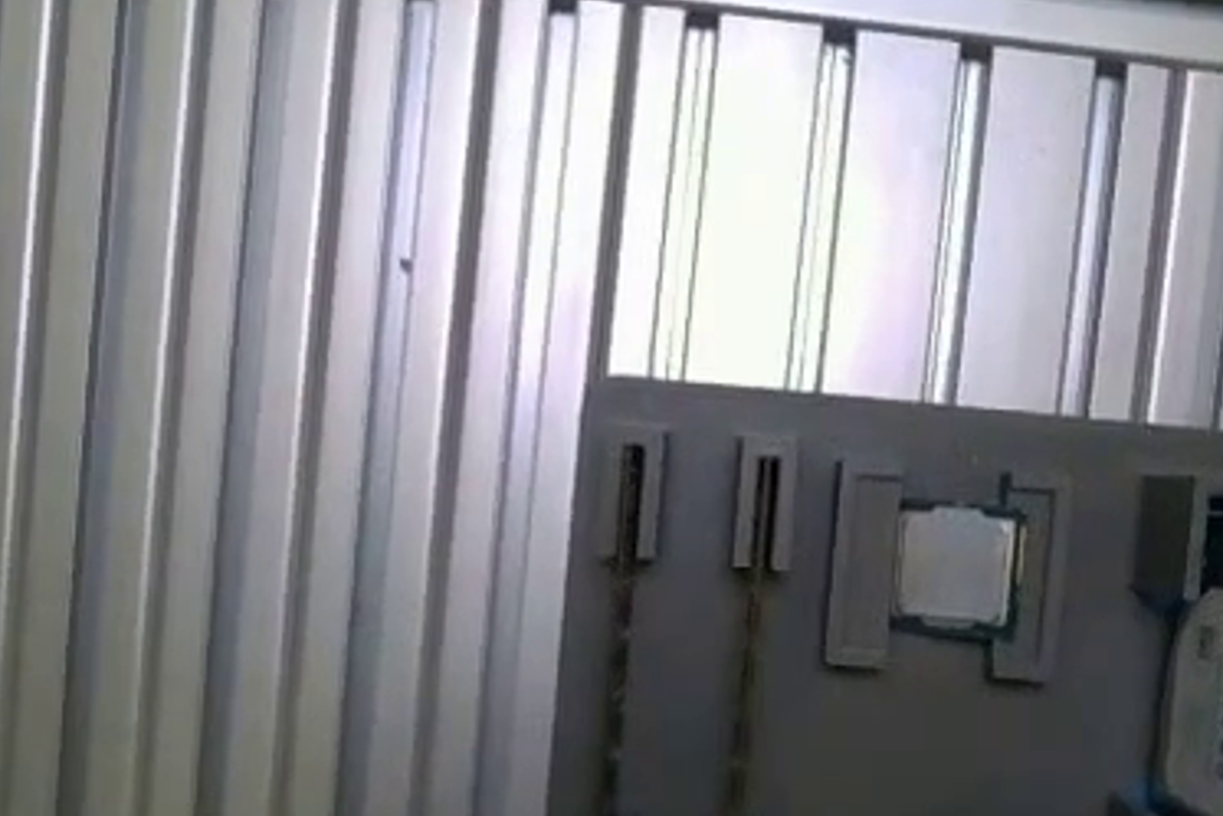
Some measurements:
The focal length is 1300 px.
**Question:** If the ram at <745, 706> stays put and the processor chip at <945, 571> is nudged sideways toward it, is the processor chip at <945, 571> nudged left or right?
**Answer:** left

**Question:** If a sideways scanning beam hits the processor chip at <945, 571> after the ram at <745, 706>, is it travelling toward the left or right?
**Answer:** right

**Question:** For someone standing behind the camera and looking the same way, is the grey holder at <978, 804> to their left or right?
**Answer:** right

